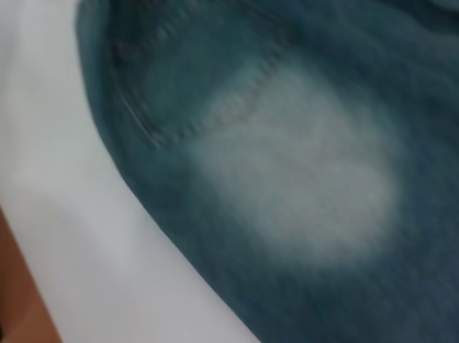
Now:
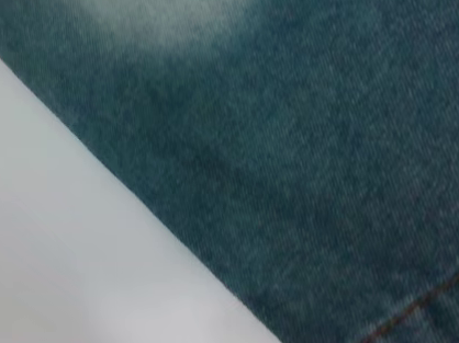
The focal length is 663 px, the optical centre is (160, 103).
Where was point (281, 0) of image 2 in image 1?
[409, 234]
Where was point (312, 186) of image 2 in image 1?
out of view
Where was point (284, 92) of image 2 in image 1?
[413, 301]
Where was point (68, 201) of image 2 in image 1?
out of view
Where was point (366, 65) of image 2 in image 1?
out of view
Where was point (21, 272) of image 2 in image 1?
out of view
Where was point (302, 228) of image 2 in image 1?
out of view
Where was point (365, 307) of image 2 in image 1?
out of view
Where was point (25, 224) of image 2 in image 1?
out of view
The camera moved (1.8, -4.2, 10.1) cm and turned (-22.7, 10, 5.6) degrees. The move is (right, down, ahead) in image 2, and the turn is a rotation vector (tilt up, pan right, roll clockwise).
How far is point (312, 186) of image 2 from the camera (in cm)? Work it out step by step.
Match in image 1: out of view, so can't triangulate
Estimated depth ≈ 21.0 cm
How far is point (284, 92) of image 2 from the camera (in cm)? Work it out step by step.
Match in image 1: (413, 301)
Lens distortion: small
Corrected for the turn = (413, 301) rotated by (22.7, -10, -5.6) degrees = (285, 11)
Parallax in y = 11 − 92 = -81 px
Pixels from centre = 11 − 103 = -92 px
Depth = (focal length × move down − pixels from centre × move ahead) / parallax = (663 × (-4.2) − (-92) × 10.1) / (-81) = (-2784.6 − (-929.2)) / (-81) = -1855.4 / (-81) = 22.9 cm
